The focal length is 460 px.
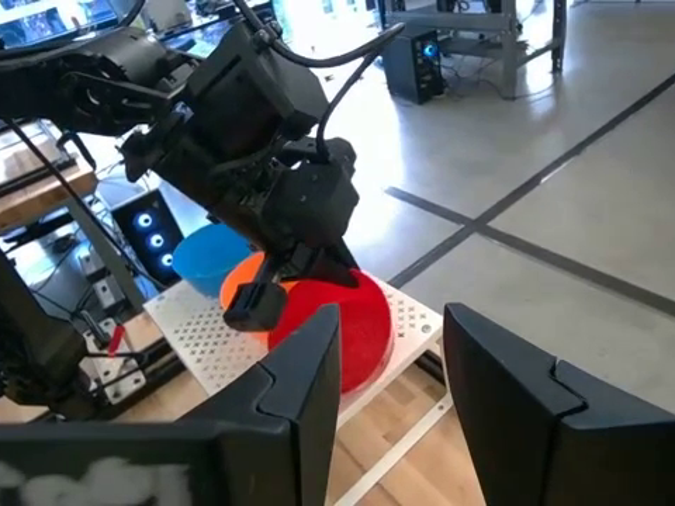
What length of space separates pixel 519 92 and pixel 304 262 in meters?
3.39

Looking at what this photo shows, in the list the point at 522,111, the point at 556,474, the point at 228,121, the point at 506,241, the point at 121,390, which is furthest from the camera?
the point at 522,111

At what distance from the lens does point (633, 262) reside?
173.3 cm

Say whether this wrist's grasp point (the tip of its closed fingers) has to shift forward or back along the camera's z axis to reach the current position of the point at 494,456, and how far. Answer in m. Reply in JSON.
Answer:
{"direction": "back", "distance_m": 0.030}

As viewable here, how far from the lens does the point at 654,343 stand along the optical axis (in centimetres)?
143.4

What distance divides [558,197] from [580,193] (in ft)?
0.34

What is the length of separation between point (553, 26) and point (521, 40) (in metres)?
0.23

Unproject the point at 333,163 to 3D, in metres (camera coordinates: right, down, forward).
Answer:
(-0.002, -0.066, 0.338)

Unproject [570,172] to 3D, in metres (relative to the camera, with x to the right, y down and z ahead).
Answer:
(1.211, -0.421, 2.311)

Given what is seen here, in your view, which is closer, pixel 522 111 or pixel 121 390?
pixel 121 390

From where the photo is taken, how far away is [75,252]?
2466 mm

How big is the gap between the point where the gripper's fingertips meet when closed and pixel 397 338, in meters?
0.35

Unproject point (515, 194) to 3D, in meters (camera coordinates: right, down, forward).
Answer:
(0.900, -0.295, 2.267)

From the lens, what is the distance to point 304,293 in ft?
1.44

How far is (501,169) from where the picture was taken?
8.188ft

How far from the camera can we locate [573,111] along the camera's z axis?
110.93 inches

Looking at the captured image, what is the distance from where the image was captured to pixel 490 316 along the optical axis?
5.528 ft

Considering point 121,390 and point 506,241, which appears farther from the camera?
point 506,241

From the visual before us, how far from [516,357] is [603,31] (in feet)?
15.80

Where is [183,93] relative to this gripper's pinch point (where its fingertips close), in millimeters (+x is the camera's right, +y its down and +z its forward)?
(-116, -122, 195)

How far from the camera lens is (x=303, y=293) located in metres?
0.44

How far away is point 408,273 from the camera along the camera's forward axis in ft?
6.54

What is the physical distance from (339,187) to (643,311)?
1.64m

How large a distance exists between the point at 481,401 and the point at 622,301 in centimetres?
181.9

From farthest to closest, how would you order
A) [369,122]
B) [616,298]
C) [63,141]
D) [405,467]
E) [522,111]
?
1. [369,122]
2. [522,111]
3. [63,141]
4. [616,298]
5. [405,467]

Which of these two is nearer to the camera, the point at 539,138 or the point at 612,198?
the point at 612,198

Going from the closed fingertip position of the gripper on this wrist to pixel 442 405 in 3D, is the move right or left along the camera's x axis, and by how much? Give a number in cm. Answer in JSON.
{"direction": "right", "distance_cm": 10.7}
